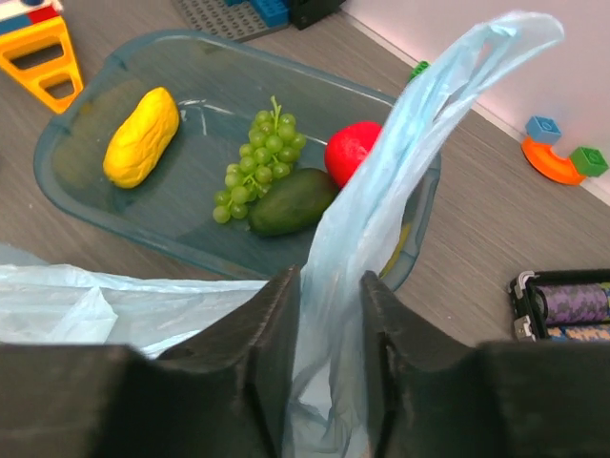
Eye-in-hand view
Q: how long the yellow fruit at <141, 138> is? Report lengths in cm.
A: 11.8 centimeters
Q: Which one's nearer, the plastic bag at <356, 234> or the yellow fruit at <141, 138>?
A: the plastic bag
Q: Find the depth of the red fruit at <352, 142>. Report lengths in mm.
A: 429 millimeters
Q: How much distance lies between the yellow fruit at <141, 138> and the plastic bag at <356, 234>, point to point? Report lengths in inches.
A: 14.7 inches
